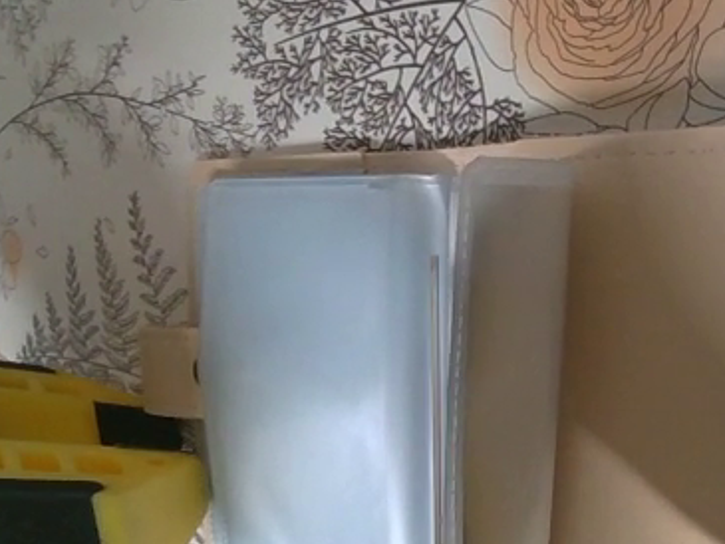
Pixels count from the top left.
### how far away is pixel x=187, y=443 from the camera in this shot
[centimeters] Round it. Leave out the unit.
21

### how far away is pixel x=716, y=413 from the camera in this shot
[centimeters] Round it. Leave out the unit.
11

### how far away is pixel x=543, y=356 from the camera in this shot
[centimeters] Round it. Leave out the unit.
12

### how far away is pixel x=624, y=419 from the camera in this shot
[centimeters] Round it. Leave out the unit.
12

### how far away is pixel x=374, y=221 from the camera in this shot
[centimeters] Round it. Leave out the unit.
14

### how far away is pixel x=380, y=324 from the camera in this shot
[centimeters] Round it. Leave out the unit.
14

